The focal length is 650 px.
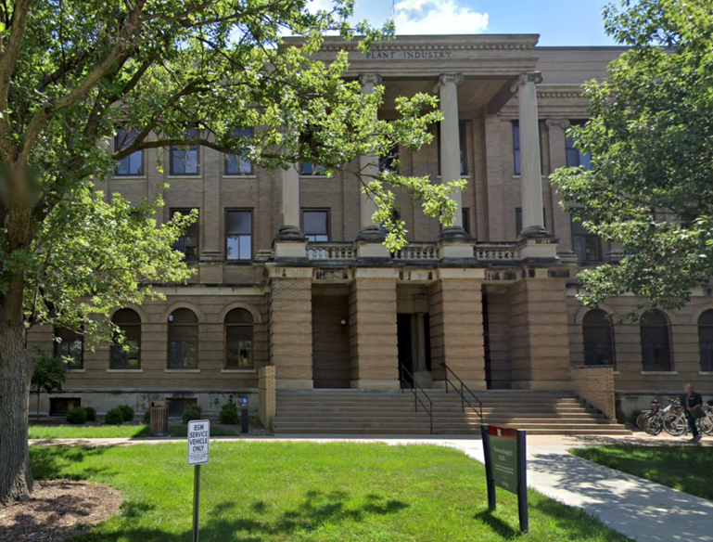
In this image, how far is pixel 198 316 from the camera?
27734 millimetres

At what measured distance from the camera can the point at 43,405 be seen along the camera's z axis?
26547 millimetres

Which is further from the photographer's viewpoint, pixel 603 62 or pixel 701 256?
pixel 603 62

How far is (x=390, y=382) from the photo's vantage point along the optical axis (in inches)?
938

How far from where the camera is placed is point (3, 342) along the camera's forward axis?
10.0 m

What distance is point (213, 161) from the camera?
96.4ft

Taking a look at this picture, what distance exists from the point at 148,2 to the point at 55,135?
10.1 feet

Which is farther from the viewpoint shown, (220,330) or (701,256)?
(220,330)

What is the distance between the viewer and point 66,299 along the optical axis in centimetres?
1290

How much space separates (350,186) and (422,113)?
5.14 meters

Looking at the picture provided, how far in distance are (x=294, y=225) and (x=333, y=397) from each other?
715 centimetres

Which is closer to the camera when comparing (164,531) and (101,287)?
(164,531)

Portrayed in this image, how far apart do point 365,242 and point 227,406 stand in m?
7.91

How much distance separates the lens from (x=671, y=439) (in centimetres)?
2048

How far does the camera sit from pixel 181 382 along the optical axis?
89.7ft

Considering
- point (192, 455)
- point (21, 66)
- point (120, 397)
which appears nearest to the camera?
point (192, 455)

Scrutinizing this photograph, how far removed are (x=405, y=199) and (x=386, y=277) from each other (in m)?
6.65

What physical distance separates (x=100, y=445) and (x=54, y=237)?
19.5 ft

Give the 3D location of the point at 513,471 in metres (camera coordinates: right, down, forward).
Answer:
(2.03, 2.59, 8.42)

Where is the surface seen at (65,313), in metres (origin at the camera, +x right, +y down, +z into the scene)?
(-7.17, 1.04, 15.99)

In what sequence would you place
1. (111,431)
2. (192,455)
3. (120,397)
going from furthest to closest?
1. (120,397)
2. (111,431)
3. (192,455)

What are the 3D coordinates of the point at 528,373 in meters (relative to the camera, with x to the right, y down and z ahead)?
(6.64, 3.96, 25.12)

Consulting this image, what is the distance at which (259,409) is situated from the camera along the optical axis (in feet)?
80.0
